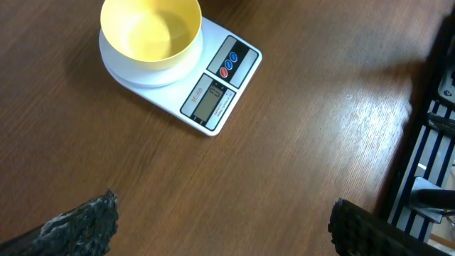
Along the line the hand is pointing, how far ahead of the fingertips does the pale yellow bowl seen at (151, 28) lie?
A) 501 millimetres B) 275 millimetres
B)
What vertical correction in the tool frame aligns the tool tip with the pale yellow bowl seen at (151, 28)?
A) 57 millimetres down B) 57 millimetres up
B)
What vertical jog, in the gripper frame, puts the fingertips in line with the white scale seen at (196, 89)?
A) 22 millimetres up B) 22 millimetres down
B)
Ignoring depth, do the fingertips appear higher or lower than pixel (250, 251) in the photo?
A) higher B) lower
A)
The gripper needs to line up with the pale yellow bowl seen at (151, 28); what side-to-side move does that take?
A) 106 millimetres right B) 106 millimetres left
B)
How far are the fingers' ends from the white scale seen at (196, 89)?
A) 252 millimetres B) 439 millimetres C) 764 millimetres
A)
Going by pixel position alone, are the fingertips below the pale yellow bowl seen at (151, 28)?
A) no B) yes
B)
